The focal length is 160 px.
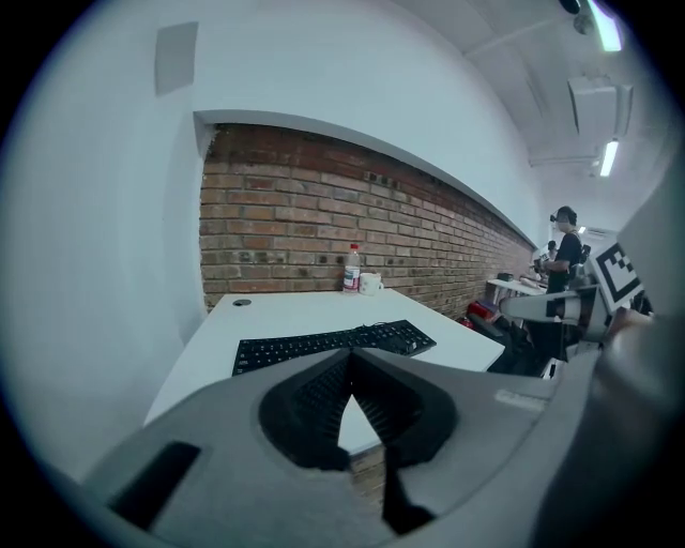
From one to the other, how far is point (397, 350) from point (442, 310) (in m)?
1.064

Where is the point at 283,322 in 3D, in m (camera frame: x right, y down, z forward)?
(-0.183, 0.145, 0.439)

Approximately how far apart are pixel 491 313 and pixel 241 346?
1767 mm

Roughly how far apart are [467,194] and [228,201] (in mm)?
1392

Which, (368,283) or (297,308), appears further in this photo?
(368,283)

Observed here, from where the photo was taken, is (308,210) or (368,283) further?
(368,283)

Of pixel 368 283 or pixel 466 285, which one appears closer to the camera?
pixel 368 283

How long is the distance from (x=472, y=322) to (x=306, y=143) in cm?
125.5

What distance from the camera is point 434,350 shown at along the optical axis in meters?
0.357

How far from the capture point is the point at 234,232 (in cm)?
54.1

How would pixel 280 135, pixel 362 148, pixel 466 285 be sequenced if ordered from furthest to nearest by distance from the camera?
pixel 466 285 → pixel 362 148 → pixel 280 135

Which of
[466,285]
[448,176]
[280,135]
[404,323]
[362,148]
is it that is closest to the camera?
[404,323]

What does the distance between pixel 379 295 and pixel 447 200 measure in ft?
2.692

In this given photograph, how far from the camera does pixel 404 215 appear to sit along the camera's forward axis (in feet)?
2.691

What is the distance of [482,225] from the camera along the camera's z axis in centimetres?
118.7

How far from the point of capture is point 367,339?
35.5cm

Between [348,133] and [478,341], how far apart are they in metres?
0.845

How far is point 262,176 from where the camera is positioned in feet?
1.755

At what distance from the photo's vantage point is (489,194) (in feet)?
3.020

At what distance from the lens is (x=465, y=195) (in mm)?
1004

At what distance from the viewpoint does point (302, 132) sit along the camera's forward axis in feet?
1.773

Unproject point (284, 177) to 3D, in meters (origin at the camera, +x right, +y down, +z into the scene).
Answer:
(-0.247, -0.379, 0.567)

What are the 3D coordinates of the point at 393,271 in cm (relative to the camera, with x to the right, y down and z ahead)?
(25.6, -0.6, 86.6)
